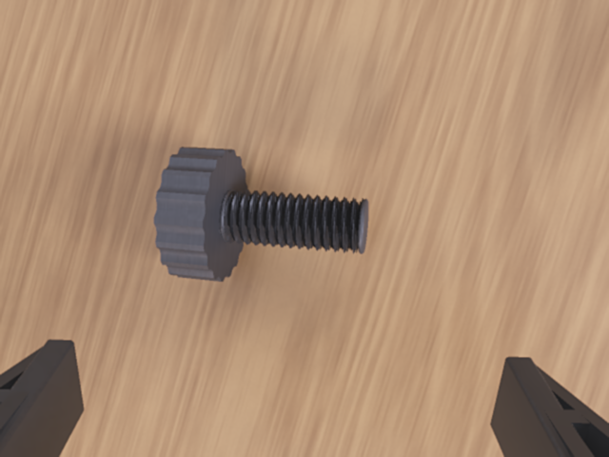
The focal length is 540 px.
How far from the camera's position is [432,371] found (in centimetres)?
16.5

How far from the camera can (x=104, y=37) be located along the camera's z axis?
0.185 meters

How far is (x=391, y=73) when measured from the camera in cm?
16.6

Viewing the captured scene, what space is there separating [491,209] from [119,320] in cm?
12.7

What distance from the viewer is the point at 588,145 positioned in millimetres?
155

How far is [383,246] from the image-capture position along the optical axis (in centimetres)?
16.7

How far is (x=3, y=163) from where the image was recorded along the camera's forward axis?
0.193 metres

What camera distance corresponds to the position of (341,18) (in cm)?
16.9

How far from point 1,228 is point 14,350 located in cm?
4.4

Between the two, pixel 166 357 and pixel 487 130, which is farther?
pixel 166 357

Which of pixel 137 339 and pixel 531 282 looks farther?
pixel 137 339

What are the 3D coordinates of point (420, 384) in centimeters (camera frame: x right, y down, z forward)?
(3.5, 4.8, 16.5)

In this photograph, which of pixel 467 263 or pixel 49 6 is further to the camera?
pixel 49 6

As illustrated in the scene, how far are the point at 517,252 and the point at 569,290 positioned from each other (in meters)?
0.018

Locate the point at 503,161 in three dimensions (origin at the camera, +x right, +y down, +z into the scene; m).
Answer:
(0.059, -0.020, 0.160)

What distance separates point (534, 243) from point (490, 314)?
0.081 ft

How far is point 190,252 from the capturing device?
0.143 m
